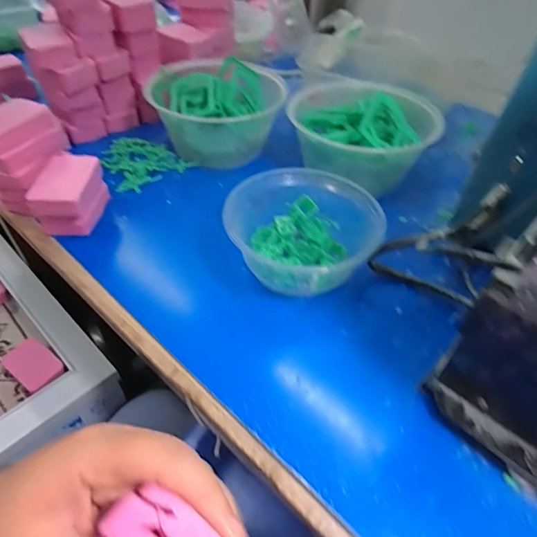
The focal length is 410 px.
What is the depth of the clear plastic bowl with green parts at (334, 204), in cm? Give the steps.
Edges: (222, 223), (387, 223)
Real span: about 15.4 cm
Apparent span = 387 - 222 = 165 px
Depth = focal length * real span / apparent span = 410 * 15.4 / 165 = 38.3 cm
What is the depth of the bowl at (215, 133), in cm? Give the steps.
Edges: (143, 92), (288, 92)
Real span: about 18.3 cm
Apparent span = 288 - 143 = 145 px
Depth = focal length * real span / apparent span = 410 * 18.3 / 145 = 51.7 cm
